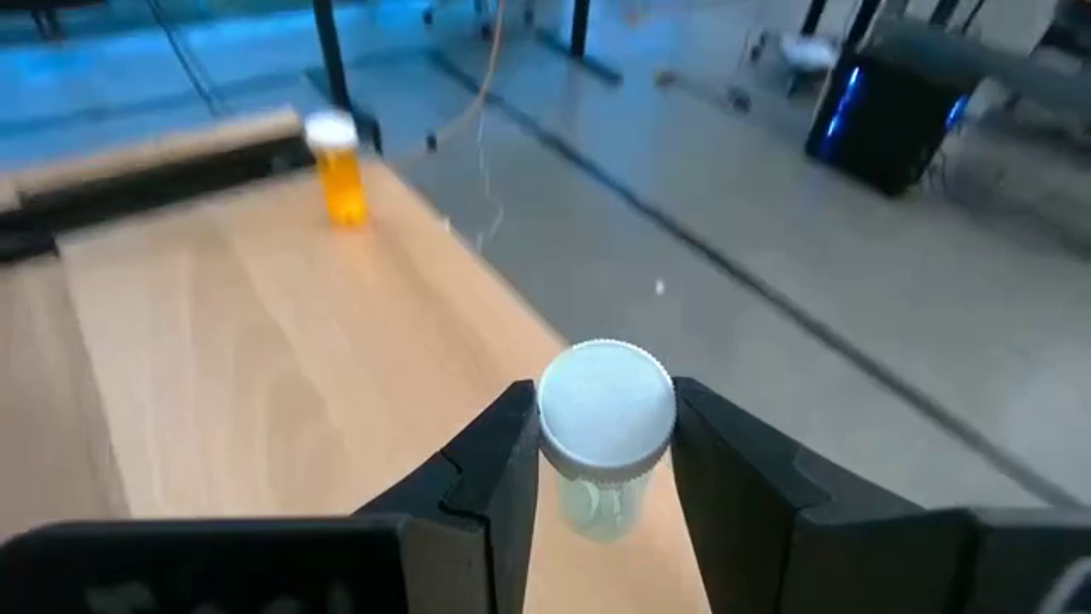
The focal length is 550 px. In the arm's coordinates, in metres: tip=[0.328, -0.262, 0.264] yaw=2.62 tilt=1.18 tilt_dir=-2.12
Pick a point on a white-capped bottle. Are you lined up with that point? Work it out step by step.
White-capped bottle: pixel (604, 427)
Going straight down, the gripper lands at: (610, 403)
Offset right in the image: about -0.003 m
Offset up in the image: about -0.010 m
Image right, in the arm's axes = (cos(yaw), sin(yaw)) = (cos(2.62), sin(2.62)) = (-0.867, 0.498)
Image up, in the arm's axes = (-sin(yaw), cos(yaw)) = (-0.498, -0.867)
Move = offset right * image right + offset up * image up = -0.003 * (-0.867, 0.498) + (-0.010) * (-0.498, -0.867) = (0.008, 0.007) m
New position = tip + move = (0.328, -0.262) + (0.008, 0.007) = (0.336, -0.255) m
Length of the move = sqrt(0.008^2 + 0.007^2) = 0.011 m
Lined up (within 0.02 m)? 0.011 < 0.02, so yes
